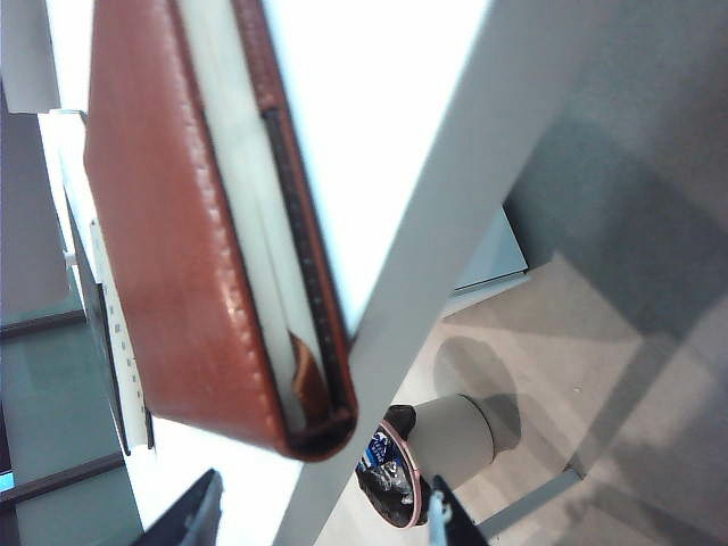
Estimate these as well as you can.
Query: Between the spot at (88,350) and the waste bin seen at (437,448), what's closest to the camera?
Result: The waste bin seen at (437,448)
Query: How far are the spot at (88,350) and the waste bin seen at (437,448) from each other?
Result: 298.4 centimetres
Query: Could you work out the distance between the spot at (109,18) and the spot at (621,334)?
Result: 91.8 centimetres
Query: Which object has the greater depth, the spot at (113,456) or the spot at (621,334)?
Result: The spot at (113,456)
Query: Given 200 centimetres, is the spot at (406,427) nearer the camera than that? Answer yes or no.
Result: Yes
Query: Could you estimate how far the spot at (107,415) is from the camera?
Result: 316.7 centimetres
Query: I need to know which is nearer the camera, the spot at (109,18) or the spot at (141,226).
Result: The spot at (109,18)
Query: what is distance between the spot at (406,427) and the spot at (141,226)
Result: 106.6 centimetres
